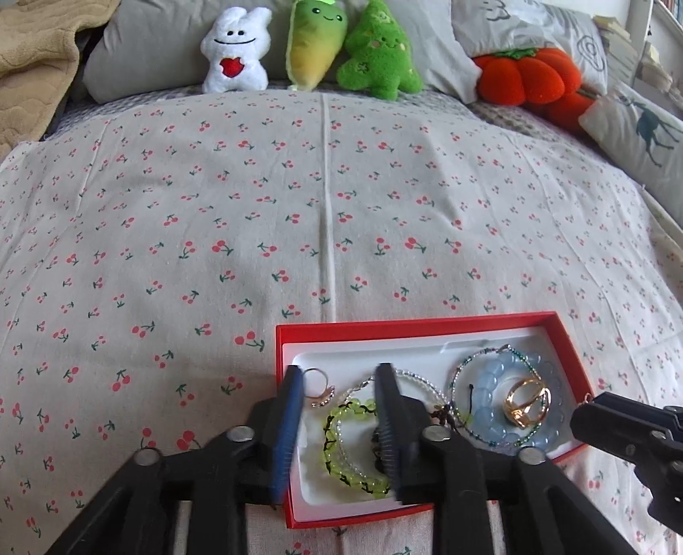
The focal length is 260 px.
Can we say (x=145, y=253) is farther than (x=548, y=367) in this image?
Yes

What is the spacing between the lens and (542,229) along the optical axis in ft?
1.069

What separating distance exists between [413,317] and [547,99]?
740 mm

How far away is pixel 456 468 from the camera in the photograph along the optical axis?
0.206 feet

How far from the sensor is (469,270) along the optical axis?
25.3cm

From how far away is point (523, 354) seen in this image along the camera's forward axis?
16.8 centimetres

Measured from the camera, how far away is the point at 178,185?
11.32 inches

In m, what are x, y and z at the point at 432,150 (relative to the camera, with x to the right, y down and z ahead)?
(0.109, -0.164, 0.342)

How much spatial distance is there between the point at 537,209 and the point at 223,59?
21.55 inches

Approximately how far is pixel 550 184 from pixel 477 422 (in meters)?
0.395

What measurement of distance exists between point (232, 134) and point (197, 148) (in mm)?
44

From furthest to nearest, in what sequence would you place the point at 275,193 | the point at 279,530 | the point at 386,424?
1. the point at 275,193
2. the point at 279,530
3. the point at 386,424

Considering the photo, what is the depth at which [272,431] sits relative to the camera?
0.261ft

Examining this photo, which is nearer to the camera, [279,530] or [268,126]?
[279,530]

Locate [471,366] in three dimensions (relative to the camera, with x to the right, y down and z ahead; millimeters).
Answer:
(75, 46, 168)

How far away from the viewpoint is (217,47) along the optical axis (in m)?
0.394

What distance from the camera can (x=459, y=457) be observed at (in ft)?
0.216
